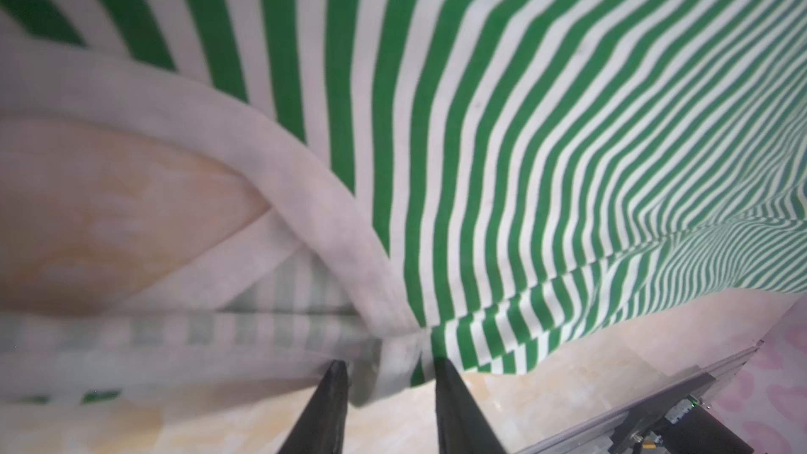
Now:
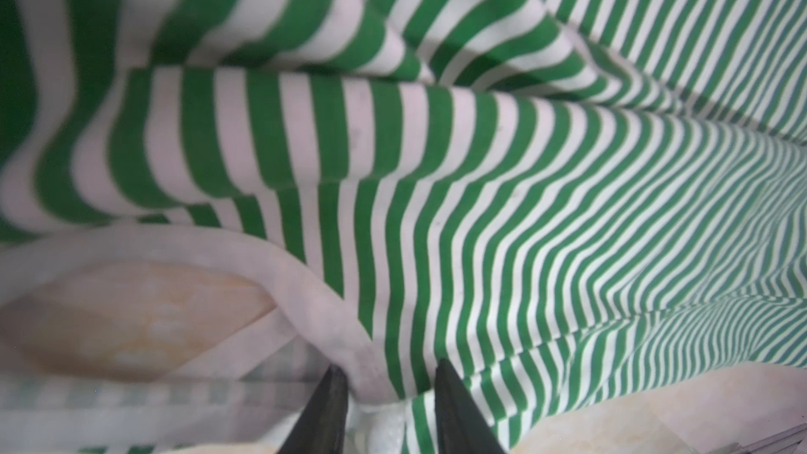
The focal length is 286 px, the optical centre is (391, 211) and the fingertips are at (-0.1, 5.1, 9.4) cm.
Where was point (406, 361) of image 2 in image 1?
[428, 285]
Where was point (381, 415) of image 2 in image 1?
[397, 346]
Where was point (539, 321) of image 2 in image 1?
[575, 244]
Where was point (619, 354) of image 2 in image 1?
[640, 278]
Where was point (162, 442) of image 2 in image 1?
[129, 389]
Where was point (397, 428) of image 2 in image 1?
[412, 360]
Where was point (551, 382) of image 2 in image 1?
[581, 308]
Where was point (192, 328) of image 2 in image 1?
[153, 233]
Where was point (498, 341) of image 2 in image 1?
[531, 265]
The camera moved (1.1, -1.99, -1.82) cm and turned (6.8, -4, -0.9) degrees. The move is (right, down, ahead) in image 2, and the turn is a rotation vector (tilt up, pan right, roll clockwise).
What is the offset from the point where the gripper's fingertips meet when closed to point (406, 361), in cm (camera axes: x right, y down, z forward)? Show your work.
In image 1: (428, 285)
Lens distortion: small, but non-square pixels can throw off triangulation
Estimated depth ~ 10.1 cm
Right of the camera ~ 0.5 cm
Down from the camera ~ 5.0 cm
From the fingertips = (right, down, depth) - fingertips = (0.5, 5.0, 10.1) - (-0.1, 5.1, 9.4) = (0.6, -0.1, 0.7) cm
Between the fingers? maybe
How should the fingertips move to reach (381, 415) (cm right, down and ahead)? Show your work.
In image 1: (397, 346)
Lens distortion: small
Corrected for the turn = (397, 346) rotated by (-6.8, 4, 0.9) degrees = (416, 391)
Parallax in x = 416 - 381 = 35 px
Pixels from centre = 416 - 391 = 25 px
Depth = (focal length * move right - pixels from centre * move ahead) / parallax = (286 * 1.1 - 25 * (-1.82)) / 35 = (314.6 - (-45.5)) / 35 = 360.1 / 35 = 10.3 cm
Right of the camera ~ -0.4 cm
Down from the camera ~ 6.9 cm
From the fingertips = (right, down, depth) - fingertips = (-0.4, 6.9, 10.3) - (-0.1, 5.1, 9.4) = (-0.3, 1.8, 0.9) cm
Between the fingers? no
